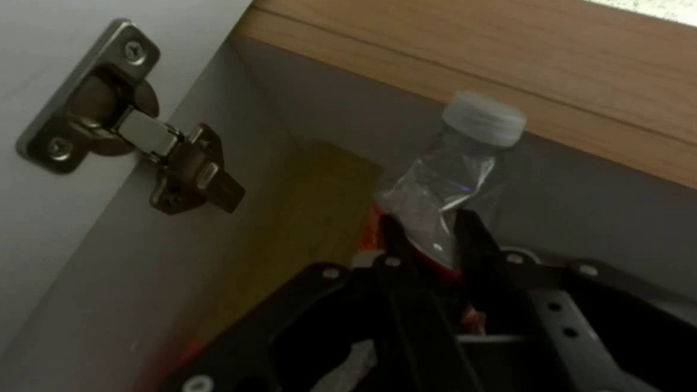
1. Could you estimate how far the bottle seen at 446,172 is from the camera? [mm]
Close to 174 millimetres.
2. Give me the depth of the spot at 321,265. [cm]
Maybe 12.2 centimetres.
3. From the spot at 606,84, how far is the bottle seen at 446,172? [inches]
About 2.9 inches, straight-line.
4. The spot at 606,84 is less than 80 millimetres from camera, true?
no
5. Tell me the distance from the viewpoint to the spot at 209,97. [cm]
Depth: 23.2 centimetres.
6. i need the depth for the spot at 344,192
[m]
The depth is 0.288 metres.
